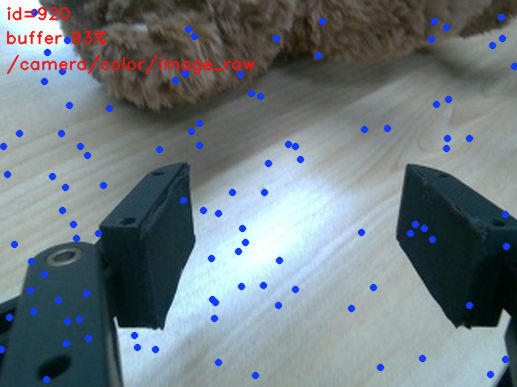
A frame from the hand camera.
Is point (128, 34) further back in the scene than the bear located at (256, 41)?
no
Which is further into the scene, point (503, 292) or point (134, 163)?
point (134, 163)
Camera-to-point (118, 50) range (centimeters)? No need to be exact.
18 cm
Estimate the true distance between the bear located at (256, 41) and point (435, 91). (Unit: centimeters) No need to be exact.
15 cm
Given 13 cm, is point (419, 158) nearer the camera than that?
no
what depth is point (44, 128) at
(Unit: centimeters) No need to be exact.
20 cm
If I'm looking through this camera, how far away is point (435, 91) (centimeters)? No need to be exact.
26 cm
